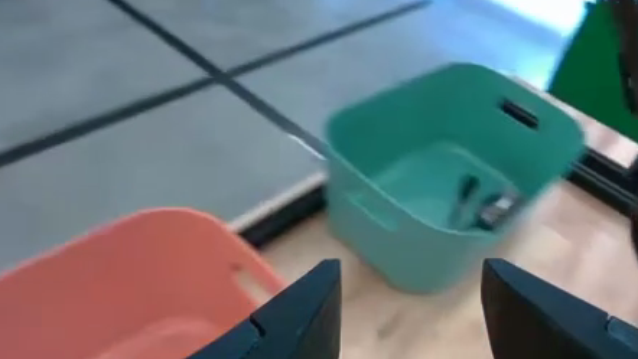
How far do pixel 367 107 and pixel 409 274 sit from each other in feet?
0.567

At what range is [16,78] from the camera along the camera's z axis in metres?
1.938

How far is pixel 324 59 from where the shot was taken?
7.687 feet

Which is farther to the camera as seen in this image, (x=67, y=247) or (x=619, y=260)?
(x=619, y=260)

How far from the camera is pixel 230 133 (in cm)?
184.1

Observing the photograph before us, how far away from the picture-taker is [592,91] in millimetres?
1657

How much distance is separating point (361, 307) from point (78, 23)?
2.328 metres

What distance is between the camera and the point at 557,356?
0.067 metres

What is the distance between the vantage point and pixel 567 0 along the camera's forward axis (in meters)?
3.348

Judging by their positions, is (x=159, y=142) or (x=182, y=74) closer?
(x=159, y=142)

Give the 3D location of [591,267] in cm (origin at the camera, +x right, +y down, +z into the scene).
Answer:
(30.9, 10.0, 49.7)

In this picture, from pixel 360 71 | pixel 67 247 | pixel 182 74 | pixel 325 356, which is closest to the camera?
pixel 325 356

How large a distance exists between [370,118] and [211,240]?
8.83 inches

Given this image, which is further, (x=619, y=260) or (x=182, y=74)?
(x=182, y=74)

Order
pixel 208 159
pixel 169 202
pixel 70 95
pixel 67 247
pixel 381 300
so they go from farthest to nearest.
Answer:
pixel 70 95, pixel 208 159, pixel 169 202, pixel 381 300, pixel 67 247

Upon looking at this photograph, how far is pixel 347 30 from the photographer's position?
2.589m

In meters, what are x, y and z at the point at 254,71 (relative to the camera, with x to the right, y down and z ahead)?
(-0.285, -0.489, 2.186)

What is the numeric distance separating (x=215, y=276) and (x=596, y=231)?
1.493 ft

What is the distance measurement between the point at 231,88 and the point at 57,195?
0.816 m

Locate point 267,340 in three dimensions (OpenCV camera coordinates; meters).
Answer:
(-0.007, 0.023, 0.067)

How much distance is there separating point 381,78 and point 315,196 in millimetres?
1863

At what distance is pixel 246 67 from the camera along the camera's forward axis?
2207 mm

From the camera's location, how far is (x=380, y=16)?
278.3 centimetres
